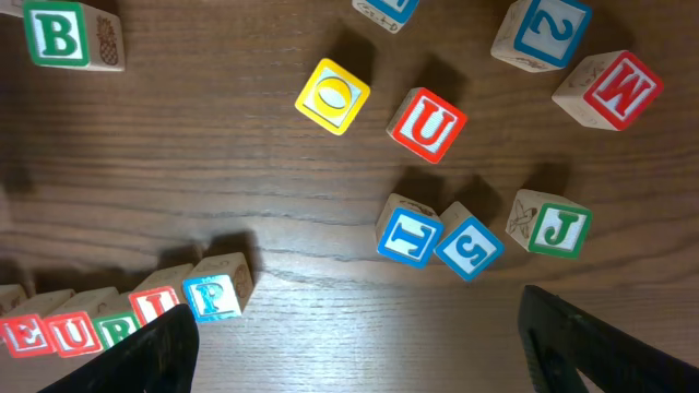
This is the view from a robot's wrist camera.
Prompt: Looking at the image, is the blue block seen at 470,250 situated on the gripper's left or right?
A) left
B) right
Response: B

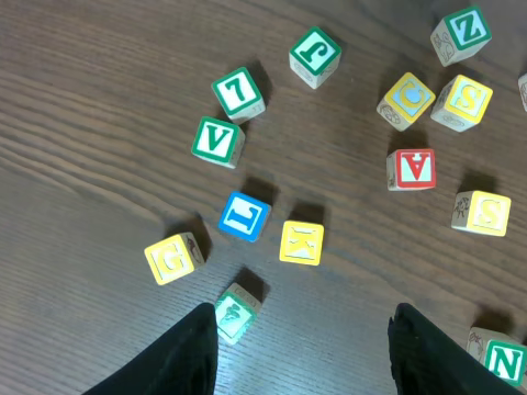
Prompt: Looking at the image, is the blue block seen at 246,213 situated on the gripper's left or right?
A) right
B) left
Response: B

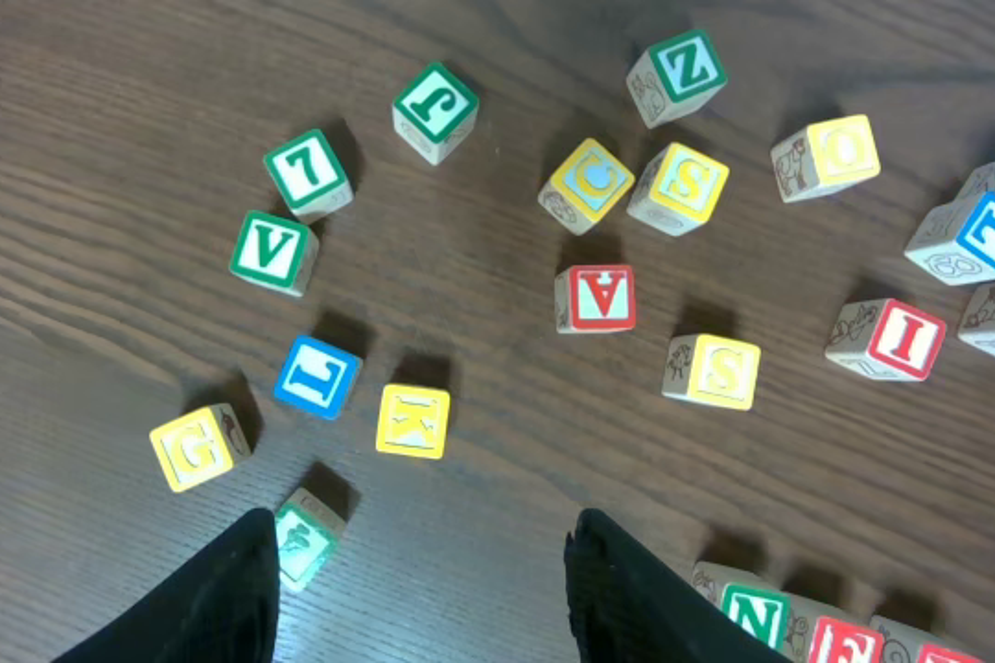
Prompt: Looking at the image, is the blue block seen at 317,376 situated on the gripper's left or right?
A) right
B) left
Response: B

